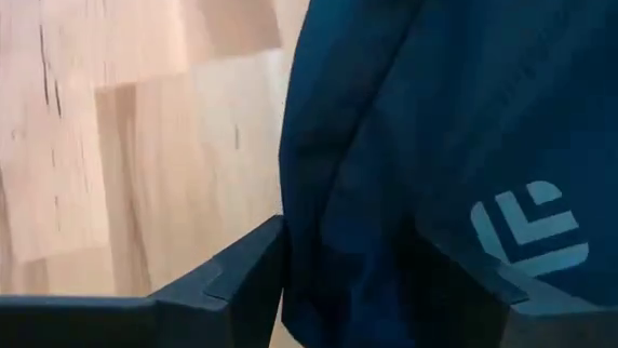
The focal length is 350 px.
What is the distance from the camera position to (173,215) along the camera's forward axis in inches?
5.93

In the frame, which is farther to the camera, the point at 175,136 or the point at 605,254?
the point at 175,136

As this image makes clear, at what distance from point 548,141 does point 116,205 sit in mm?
168

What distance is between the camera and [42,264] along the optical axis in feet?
0.481

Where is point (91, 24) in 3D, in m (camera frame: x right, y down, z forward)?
(-0.103, -0.071, 0.166)

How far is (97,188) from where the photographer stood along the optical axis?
0.152 meters

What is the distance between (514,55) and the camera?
114mm

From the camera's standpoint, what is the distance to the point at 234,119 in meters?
0.159

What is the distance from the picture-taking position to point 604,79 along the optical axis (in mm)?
108

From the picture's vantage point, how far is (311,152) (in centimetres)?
11.3

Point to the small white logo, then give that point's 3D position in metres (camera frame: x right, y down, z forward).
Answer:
(527, 230), at (0.070, 0.018, 0.110)

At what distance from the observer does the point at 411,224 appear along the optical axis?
0.329ft

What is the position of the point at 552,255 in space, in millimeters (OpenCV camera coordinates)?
(76, 26, 107)

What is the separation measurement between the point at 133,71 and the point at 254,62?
0.056m

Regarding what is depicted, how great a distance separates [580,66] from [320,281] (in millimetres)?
108

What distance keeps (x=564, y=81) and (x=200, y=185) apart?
141 mm

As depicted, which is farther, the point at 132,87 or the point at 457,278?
the point at 132,87

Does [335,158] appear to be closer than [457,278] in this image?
No
